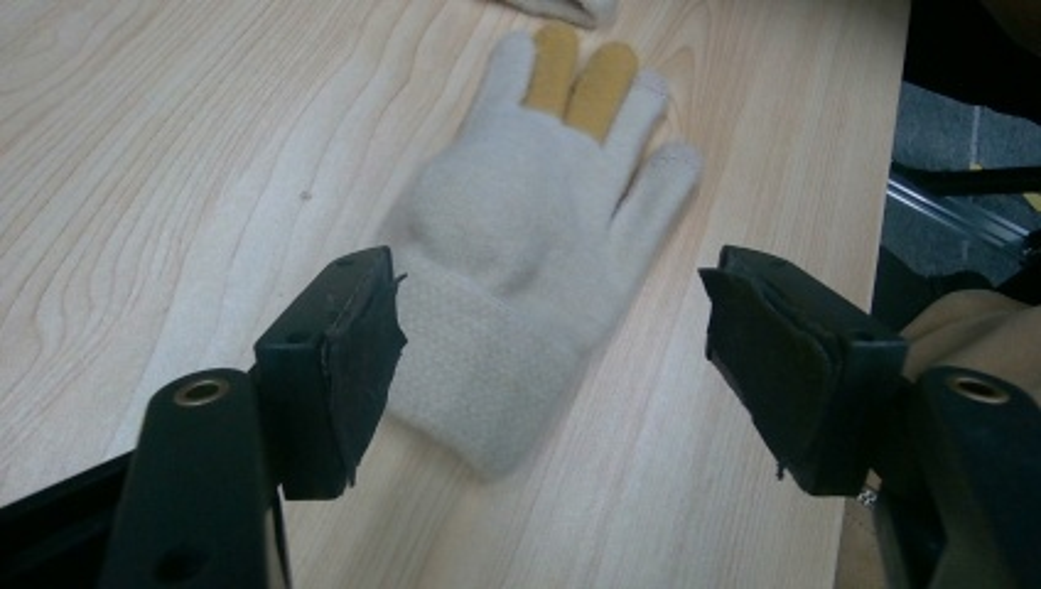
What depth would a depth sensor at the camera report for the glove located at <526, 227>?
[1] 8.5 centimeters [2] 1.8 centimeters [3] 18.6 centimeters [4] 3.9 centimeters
3

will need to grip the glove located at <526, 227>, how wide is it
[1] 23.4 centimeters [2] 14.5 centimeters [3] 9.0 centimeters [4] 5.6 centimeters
3

